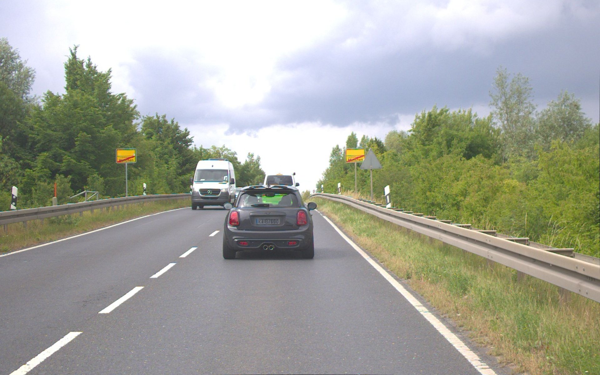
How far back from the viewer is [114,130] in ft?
186

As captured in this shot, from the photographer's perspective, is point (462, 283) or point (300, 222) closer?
point (462, 283)

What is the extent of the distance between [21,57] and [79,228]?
45.3 meters

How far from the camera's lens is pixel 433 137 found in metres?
59.3

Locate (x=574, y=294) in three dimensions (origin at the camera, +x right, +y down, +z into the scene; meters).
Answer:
(2.48, 0.99, 9.62)

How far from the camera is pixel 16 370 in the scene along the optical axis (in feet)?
27.6

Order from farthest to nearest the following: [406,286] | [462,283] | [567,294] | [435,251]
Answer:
[435,251], [406,286], [462,283], [567,294]

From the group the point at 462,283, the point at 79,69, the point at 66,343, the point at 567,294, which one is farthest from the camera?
the point at 79,69

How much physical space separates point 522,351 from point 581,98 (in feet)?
143

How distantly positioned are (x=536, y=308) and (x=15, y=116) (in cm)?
5269

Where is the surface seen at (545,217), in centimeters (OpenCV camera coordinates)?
(474, 64, 2053)

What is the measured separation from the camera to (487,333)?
33.5 feet

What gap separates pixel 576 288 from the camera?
9374 millimetres

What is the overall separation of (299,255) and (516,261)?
1007 centimetres

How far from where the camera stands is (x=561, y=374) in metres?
7.79

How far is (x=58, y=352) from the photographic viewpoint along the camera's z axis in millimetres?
9370

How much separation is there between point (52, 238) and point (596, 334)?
1949 centimetres

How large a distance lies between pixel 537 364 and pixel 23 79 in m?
69.5

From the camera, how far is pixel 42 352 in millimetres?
9308

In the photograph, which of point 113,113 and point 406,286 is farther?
point 113,113

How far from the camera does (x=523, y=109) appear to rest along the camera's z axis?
53757 millimetres

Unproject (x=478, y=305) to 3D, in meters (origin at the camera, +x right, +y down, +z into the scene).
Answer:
(2.04, 1.37, 12.09)

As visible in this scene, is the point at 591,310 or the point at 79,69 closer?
the point at 591,310
